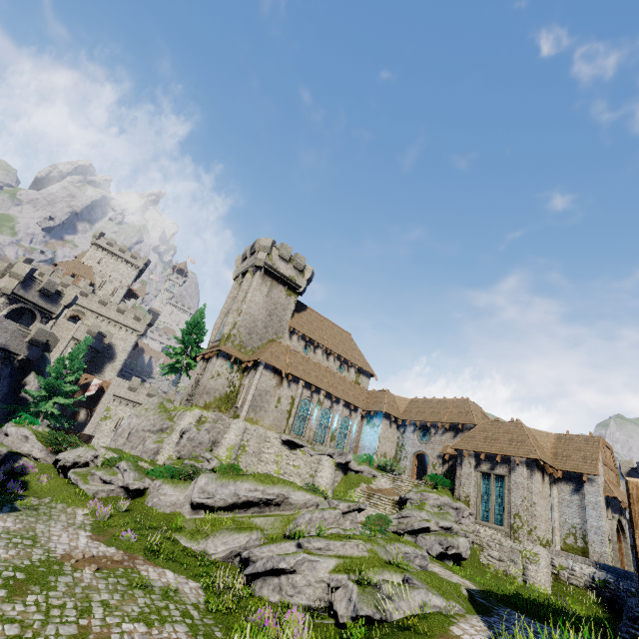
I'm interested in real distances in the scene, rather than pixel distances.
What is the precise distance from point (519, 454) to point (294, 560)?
65.8 feet

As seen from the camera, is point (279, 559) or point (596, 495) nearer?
point (279, 559)

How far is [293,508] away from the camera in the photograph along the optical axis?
58.2 feet

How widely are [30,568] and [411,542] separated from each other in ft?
63.3

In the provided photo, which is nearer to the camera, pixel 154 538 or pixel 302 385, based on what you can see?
pixel 154 538

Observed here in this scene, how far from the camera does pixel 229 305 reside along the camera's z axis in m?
38.0

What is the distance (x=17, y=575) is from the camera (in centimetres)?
899

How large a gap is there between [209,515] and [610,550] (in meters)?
25.8

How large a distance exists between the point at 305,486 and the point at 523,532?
16.1 meters

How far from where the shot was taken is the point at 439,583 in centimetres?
1138

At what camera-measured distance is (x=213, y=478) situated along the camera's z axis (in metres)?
17.7

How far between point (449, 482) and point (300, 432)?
14.3 meters

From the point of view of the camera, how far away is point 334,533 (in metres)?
15.1

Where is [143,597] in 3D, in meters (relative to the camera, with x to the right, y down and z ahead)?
(-5.41, 8.53, 9.80)

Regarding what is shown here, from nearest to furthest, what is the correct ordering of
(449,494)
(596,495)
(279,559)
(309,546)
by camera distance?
(279,559), (309,546), (596,495), (449,494)

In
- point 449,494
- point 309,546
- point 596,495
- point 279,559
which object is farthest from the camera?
point 449,494

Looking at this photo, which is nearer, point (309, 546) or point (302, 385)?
point (309, 546)

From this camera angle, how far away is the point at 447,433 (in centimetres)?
3256

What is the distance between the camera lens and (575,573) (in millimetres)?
19766

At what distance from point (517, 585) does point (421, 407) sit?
1890cm

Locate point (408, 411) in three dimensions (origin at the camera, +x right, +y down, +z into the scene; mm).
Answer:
(10506, 10858, 37562)

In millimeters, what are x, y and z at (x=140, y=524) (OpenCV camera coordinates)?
(-8107, 9282, 14453)

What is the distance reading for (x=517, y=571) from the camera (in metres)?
21.0
